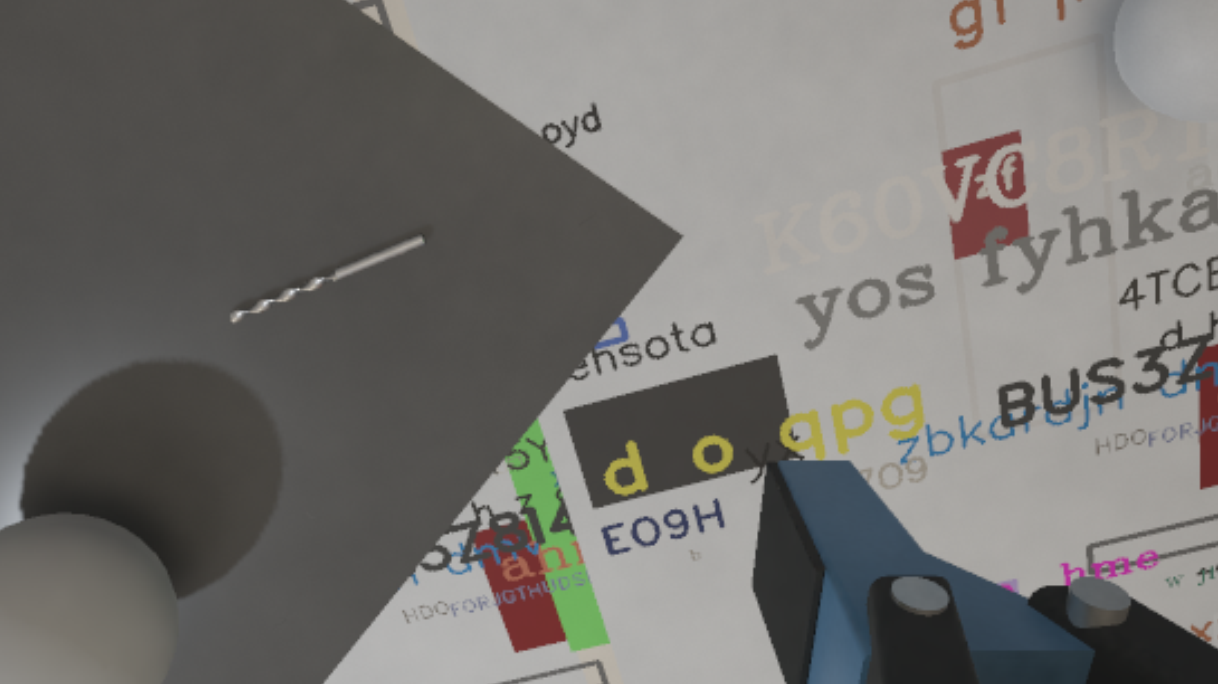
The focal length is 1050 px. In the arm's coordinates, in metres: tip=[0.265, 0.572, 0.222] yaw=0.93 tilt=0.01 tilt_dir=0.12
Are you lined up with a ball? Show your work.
Ball: pixel (52, 633)
Where the gripper would land: (418, 142)
Error right in the picture ≈ -0.095 m
Error up in the picture ≈ -0.114 m
Picture right, in the arm's axes = (cos(yaw), sin(yaw)) = (cos(0.93), sin(0.93)) = (0.598, 0.802)
Picture up, in the arm's axes = (-sin(yaw), cos(yaw)) = (-0.802, 0.598)
Move = error right · picture right + error up · picture up = -0.095 · (0.598, 0.802) + (-0.114) · (-0.802, 0.598) = (0.035, -0.144) m
Goal = tip + move = (0.265, 0.572) + (0.035, -0.144) = (0.300, 0.428) m
Length of the move = √(0.035² + (-0.144)²) = 0.148 m
Lined up (within 0.02 m)? 0.148 ≥ 0.02, so no
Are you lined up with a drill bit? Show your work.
Drill bit: pixel (336, 276)
Where the gripper would land: (418, 142)
Error right in the picture ≈ -0.023 m
Error up in the picture ≈ -0.036 m
Picture right, in the arm's axes = (cos(yaw), sin(yaw)) = (cos(0.93), sin(0.93)) = (0.598, 0.802)
Picture up, in the arm's axes = (-sin(yaw), cos(yaw)) = (-0.802, 0.598)
Move = error right · picture right + error up · picture up = -0.023 · (0.598, 0.802) + (-0.036) · (-0.802, 0.598) = (0.015, -0.040) m
Goal = tip + move = (0.265, 0.572) + (0.015, -0.040) = (0.280, 0.532) m
Length of the move = √(0.015² + (-0.040)²) = 0.043 m
Lined up (within 0.02 m)? 0.043 ≥ 0.02, so no
